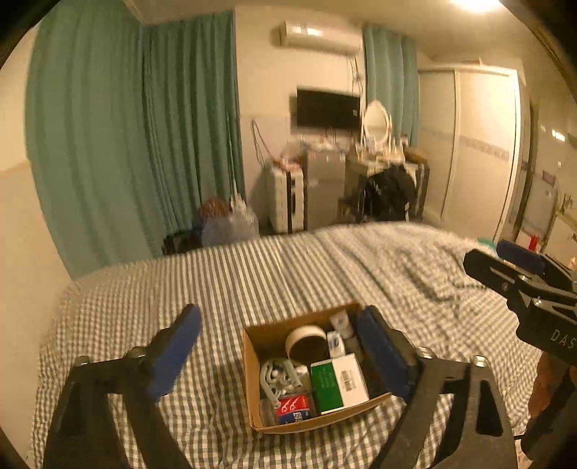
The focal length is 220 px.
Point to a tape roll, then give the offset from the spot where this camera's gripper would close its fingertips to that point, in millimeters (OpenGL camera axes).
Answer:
(306,343), offset (49, -136, -237)

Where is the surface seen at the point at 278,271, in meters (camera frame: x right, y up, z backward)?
(-0.001, -0.068, -0.621)

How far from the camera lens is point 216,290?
570 mm

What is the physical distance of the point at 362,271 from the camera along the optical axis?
0.57 meters

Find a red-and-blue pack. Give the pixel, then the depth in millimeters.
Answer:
(294, 407), 281 millimeters

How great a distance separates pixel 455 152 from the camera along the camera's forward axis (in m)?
1.76

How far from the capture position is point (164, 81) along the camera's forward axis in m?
1.50

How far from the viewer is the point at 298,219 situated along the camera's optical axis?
207.9 cm

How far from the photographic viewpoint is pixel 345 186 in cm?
211.9

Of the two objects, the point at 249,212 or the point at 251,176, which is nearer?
the point at 249,212

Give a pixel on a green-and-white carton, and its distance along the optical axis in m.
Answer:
[337,382], 0.288 m

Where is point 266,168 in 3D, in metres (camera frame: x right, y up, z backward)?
(-0.129, 0.792, -2.149)

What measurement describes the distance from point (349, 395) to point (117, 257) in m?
1.37

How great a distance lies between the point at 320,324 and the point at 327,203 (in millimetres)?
1851

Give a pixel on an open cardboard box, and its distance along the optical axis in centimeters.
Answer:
(317, 423), 24.0 centimeters

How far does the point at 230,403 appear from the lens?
0.33 m

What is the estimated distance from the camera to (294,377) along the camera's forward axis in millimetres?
329

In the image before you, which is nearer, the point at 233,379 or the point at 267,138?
the point at 233,379

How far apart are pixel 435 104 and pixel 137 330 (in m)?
3.28

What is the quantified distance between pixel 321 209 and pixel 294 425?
2017 mm

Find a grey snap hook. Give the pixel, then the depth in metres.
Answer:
(275, 376), 0.350 metres

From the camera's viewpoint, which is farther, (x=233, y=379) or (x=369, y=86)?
(x=369, y=86)
